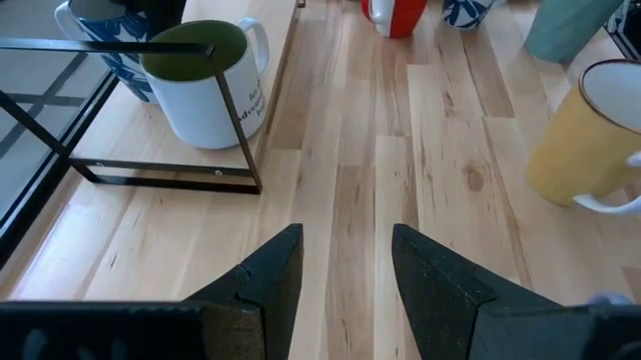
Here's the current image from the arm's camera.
Is it untrue that the blue-patterned mug at (98, 20) is not left of the yellow mug at (584, 164)? -> yes
Which way should the gripper move sideways to back away from the yellow mug at (584, 164), left or right, from the camera's view? -> left
Which side of the blue-patterned mug at (98, 20) would you tap to send it away from the middle of the picture, left or right? -> right
